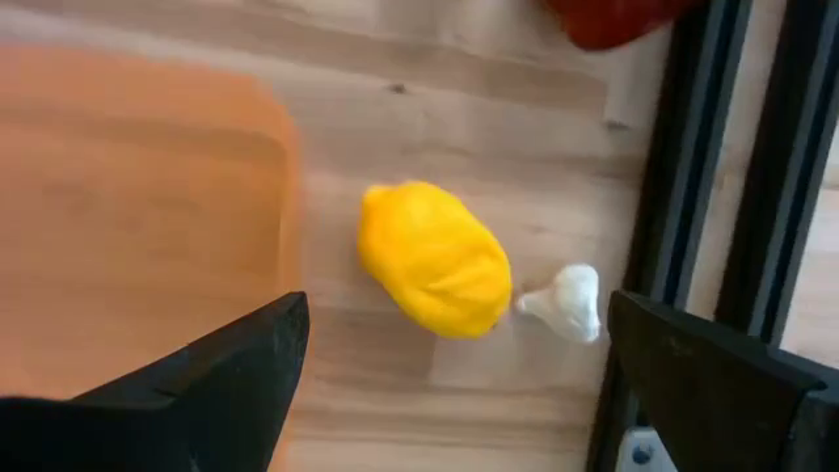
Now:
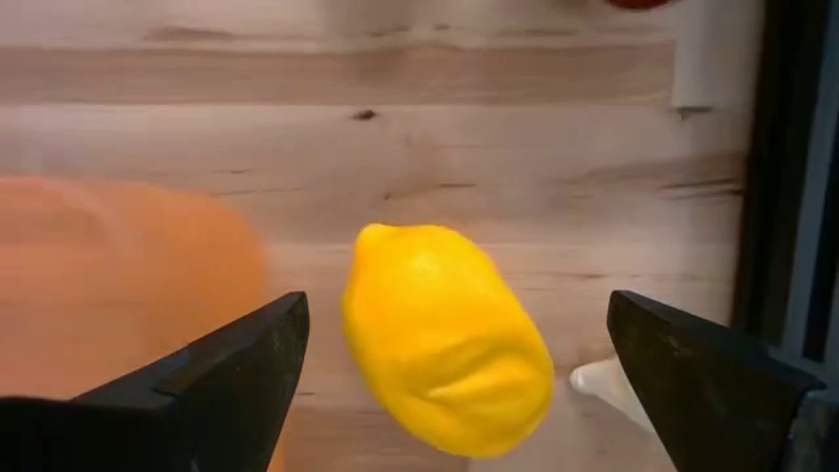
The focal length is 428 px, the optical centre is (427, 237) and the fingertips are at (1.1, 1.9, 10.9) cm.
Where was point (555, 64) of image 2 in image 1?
[533, 79]
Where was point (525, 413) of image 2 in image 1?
[496, 296]
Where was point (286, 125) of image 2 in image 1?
[340, 85]
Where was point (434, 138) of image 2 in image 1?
[445, 114]
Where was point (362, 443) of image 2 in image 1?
[356, 339]
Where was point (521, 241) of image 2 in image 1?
[494, 197]
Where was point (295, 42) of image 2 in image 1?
[355, 27]
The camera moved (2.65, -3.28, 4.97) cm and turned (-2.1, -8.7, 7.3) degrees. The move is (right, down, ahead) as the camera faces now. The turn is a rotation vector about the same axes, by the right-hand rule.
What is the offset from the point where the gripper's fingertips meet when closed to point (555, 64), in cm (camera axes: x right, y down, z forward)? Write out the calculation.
In image 1: (533, 79)
Lens distortion: small
Without the rotation = (533, 79) rotated by (2.1, 8.7, -7.3) degrees = (583, 35)
Disparity in y = 35 − 64 = -29 px
Pixels from centre = 35 − 237 = -202 px
Depth = (focal length × move down − pixels from centre × move ahead) / disparity = (428 × (-3.28) − (-202) × 4.97) / (-29) = (-1403.84 − (-1003.94)) / (-29) = -399.9 / (-29) = 13.8 cm
Right of the camera = (x − centre x) × depth / focal length = (555 − 427) × 13.8 / 428 = 4.1 cm
Down from the camera = (y − centre y) × depth / focal length = (64 − 237) × 13.8 / 428 = -5.6 cm
From the fingertips = (right, down, depth) − fingertips = (4.1, -5.6, 13.8) − (1.1, 1.9, 10.9) = (3.0, -7.5, 2.9) cm
Between the fingers? no
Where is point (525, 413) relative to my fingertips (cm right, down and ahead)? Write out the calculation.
In image 1: (496, 296)
Lens distortion: small
Without the rotation = (496, 296) rotated by (2.1, 8.7, -7.3) degrees = (571, 268)
Disparity in y = 268 − 413 = -145 px
Pixels from centre = 268 − 237 = 31 px
Depth = (focal length × move down − pixels from centre × move ahead) / disparity = (428 × (-3.28) − 31 × 4.97) / (-145) = (-1403.84 − 154.07) / (-145) = -1557.91 / (-145) = 10.7 cm
Right of the camera = (x − centre x) × depth / focal length = (525 − 427) × 10.7 / 428 = 2.4 cm
Down from the camera = (y − centre y) × depth / focal length = (413 − 237) × 10.7 / 428 = 4.4 cm
From the fingertips = (right, down, depth) − fingertips = (2.4, 4.4, 10.7) − (1.1, 1.9, 10.9) = (1.3, 2.5, -0.2) cm
Between the fingers? no
